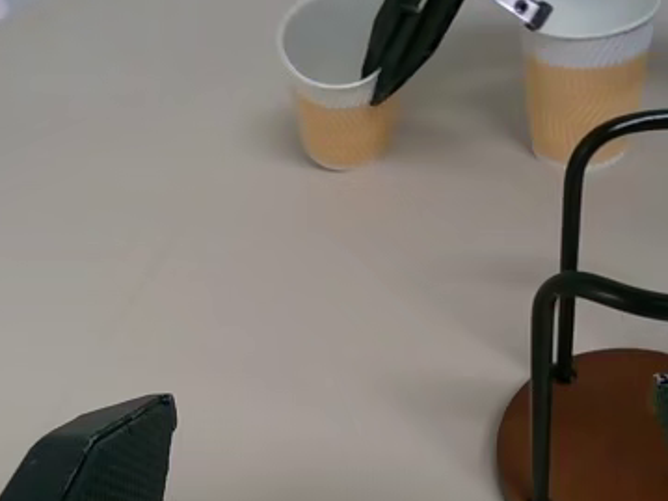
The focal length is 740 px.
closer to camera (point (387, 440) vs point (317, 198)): point (387, 440)
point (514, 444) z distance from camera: 0.272 m
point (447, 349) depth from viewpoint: 0.320 m
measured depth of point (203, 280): 0.388 m
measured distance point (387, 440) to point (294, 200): 0.177 m
